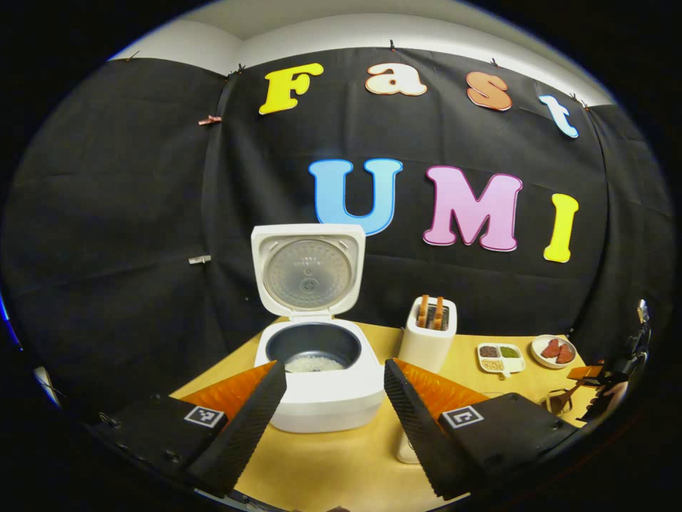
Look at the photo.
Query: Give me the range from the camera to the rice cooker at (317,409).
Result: 25.3cm
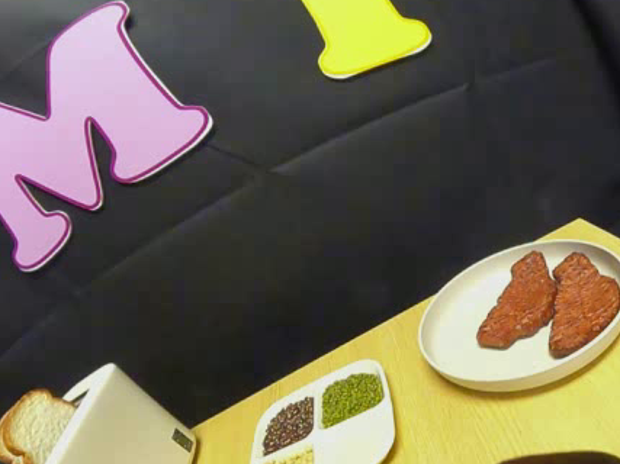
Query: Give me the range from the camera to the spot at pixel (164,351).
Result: 64.9cm
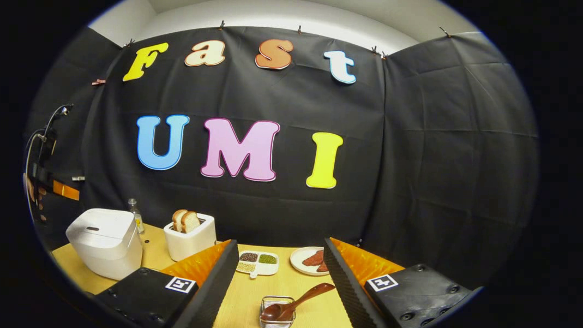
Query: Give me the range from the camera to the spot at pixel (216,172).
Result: 76.2cm
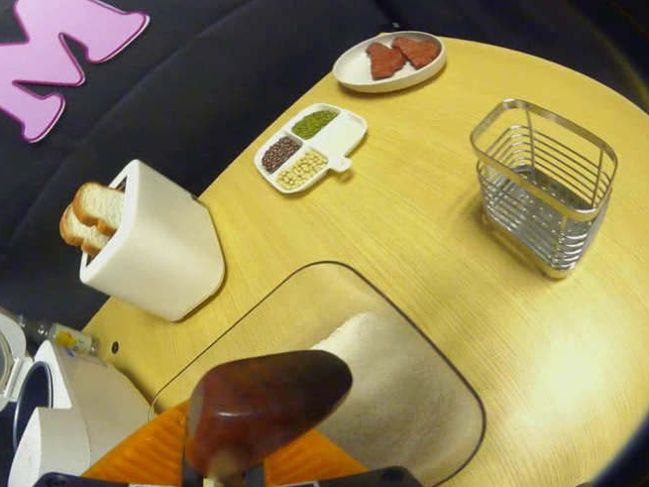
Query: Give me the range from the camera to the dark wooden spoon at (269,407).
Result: 6.9cm
